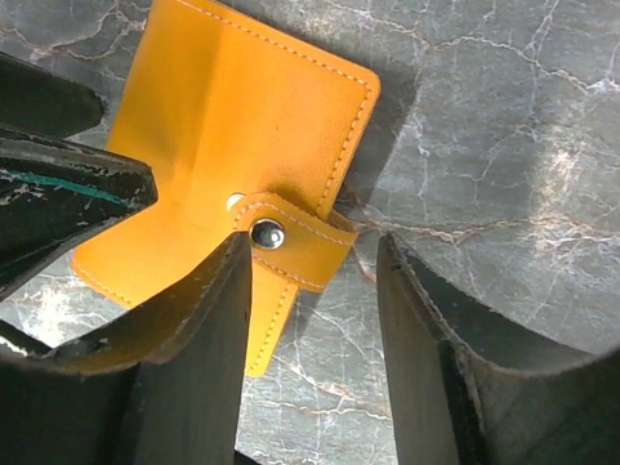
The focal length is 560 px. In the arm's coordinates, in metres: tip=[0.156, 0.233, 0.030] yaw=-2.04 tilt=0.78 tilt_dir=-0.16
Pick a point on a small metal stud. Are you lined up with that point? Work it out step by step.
Small metal stud: pixel (267, 232)
Spot straight below the gripper: (323, 233)
Gap right in the image ≈ -0.015 m
Gap up in the image ≈ 0.000 m
Image right, in the arm's axes = (cos(yaw), sin(yaw)) = (cos(-2.04), sin(-2.04)) = (-0.452, -0.892)
Image up, in the arm's axes = (-sin(yaw), cos(yaw)) = (0.892, -0.452)
Move = gap right × image right + gap up × image up = -0.015 × (-0.452, -0.892) + 0.000 × (0.892, -0.452) = (0.007, 0.013) m
New position = tip + move = (0.156, 0.233) + (0.007, 0.013) = (0.163, 0.246) m
Distance to move = √(0.007² + 0.013²) = 0.015 m
Lined up (within 0.02 m)? 0.015 < 0.02, so yes
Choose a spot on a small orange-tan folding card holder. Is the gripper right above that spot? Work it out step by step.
Small orange-tan folding card holder: pixel (248, 106)
Spot straight below the gripper: (323, 233)
Gap right in the image ≈ -0.023 m
Gap up in the image ≈ 0.036 m
Image right, in the arm's axes = (cos(yaw), sin(yaw)) = (cos(-2.04), sin(-2.04)) = (-0.452, -0.892)
Image up, in the arm's axes = (-sin(yaw), cos(yaw)) = (0.892, -0.452)
Move = gap right × image right + gap up × image up = -0.023 × (-0.452, -0.892) + 0.036 × (0.892, -0.452) = (0.043, 0.004) m
New position = tip + move = (0.156, 0.233) + (0.043, 0.004) = (0.199, 0.237) m
Distance to move = √(0.043² + 0.004²) = 0.043 m
Lined up (within 0.02 m)? 0.043 ≥ 0.02, so no
